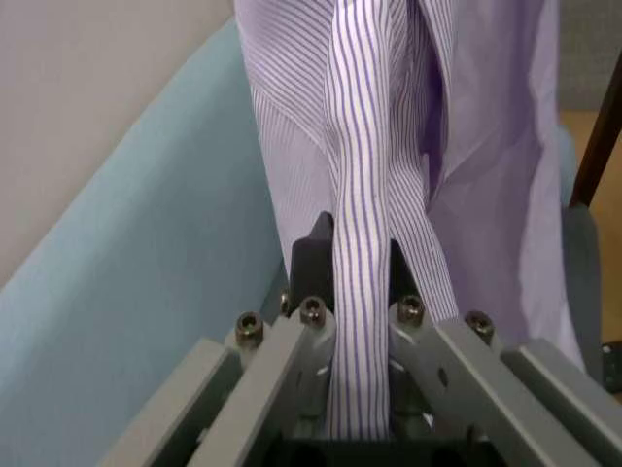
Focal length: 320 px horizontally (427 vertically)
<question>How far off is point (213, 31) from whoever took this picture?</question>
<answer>It's about 70.4 cm away.</answer>
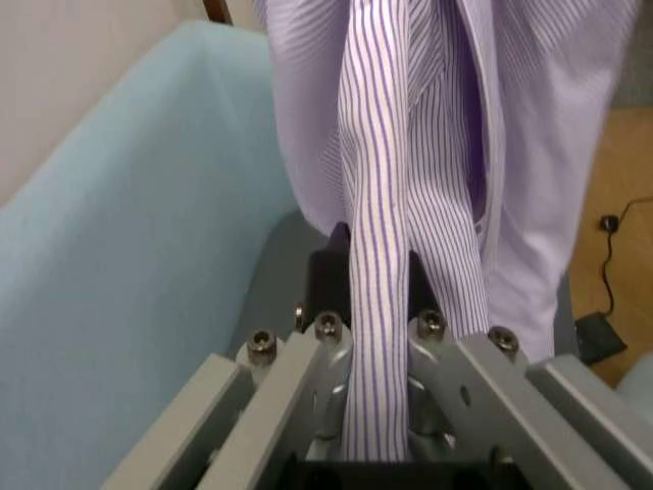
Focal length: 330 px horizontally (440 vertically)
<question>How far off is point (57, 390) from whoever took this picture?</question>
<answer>It's about 40.6 cm away.</answer>
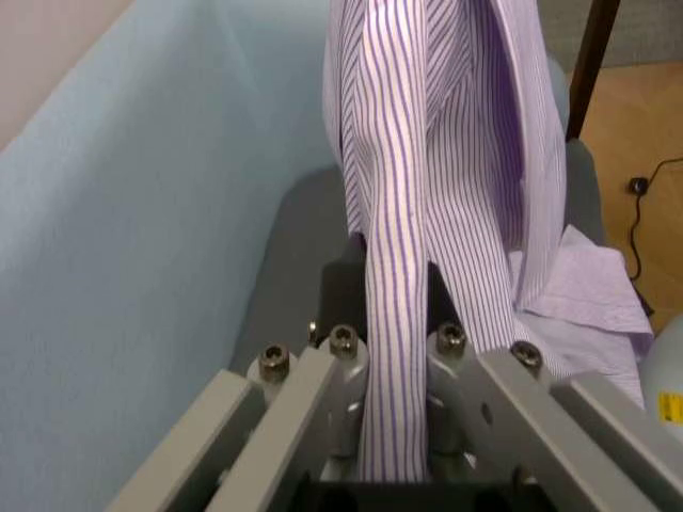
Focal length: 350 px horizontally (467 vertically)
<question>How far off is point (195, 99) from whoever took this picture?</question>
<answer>It's about 56.8 cm away.</answer>
